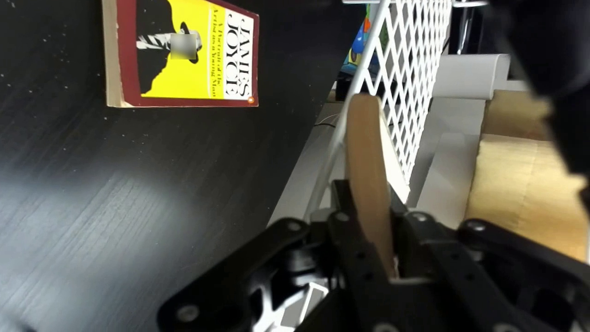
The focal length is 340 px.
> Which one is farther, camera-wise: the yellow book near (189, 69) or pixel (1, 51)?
yellow book near (189, 69)
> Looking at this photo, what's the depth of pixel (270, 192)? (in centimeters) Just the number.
50.9
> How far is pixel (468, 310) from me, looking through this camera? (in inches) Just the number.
2.9
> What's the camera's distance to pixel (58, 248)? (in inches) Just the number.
9.8
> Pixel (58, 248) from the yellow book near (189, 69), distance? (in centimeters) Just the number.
18.2
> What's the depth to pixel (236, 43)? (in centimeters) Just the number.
37.0
